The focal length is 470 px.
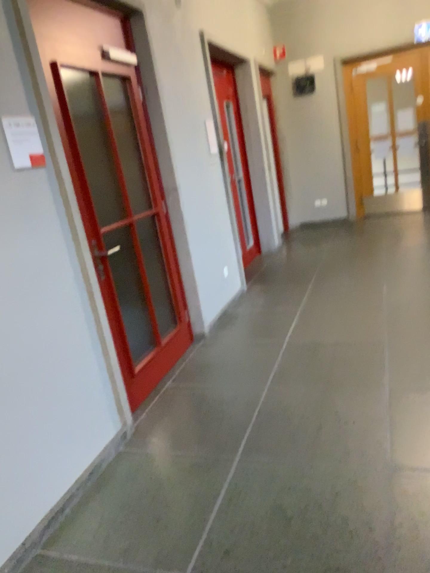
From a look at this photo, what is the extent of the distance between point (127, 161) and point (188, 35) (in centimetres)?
154

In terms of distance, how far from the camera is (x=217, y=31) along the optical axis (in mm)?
4754

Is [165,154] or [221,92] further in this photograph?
[221,92]

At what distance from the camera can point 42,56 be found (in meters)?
2.16

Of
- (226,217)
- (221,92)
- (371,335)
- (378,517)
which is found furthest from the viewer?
(221,92)

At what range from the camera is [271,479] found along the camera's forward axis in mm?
2057

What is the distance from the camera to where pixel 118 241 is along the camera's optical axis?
291cm

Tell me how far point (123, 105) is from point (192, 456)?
2264 millimetres

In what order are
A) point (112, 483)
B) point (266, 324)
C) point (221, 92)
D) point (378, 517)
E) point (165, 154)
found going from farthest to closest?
point (221, 92) → point (266, 324) → point (165, 154) → point (112, 483) → point (378, 517)

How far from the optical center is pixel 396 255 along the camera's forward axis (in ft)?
15.8

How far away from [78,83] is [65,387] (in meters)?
1.62

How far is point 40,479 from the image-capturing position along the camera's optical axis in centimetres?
199

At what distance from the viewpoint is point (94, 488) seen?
7.23 ft

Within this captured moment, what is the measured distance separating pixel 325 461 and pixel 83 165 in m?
1.88

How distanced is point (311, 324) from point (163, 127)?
5.89 ft

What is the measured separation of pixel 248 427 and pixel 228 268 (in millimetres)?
2183

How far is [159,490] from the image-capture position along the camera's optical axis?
2.11m

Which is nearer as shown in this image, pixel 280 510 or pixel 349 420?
pixel 280 510

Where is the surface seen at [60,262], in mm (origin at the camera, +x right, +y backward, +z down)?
(-719, -2219, -86)

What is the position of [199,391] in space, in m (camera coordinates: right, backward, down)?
(-0.09, -2.90, 0.68)

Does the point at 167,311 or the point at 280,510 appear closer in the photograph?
the point at 280,510

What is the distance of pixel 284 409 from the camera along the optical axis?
8.34 ft

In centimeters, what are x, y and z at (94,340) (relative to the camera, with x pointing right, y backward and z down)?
(-62, -244, 31)
